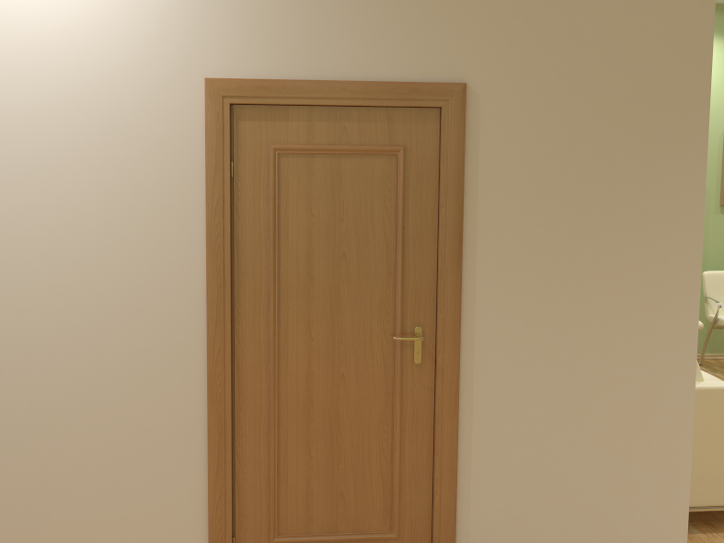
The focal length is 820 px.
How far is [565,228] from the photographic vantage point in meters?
3.39

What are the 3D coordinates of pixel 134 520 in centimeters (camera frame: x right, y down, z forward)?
(-92, 101, 330)

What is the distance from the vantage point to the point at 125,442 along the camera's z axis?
3.25 m

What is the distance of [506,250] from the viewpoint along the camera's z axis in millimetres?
3363

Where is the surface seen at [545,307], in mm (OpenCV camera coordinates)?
(763, 150, 3415)

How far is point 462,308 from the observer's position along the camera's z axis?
11.1 ft

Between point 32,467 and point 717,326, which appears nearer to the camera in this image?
point 32,467

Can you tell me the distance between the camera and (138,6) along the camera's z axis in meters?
3.06

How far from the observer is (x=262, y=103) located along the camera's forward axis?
3.15 meters

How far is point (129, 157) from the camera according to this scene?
3124 mm

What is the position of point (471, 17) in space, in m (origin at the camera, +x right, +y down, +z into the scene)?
(0.43, -1.01, 3.23)

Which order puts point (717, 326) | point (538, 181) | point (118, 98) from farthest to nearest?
point (717, 326) → point (538, 181) → point (118, 98)

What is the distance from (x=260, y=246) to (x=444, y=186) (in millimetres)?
776

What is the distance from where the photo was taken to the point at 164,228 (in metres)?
3.17

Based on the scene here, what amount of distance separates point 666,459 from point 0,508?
277 centimetres

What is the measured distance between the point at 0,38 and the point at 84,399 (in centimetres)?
142

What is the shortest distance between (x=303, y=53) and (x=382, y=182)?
1.94 ft

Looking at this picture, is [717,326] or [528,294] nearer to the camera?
[528,294]

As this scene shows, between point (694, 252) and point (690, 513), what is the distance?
1.65 metres

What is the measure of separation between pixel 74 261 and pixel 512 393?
73.1 inches

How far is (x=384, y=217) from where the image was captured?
10.8 feet

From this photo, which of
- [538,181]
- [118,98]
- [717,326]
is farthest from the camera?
[717,326]
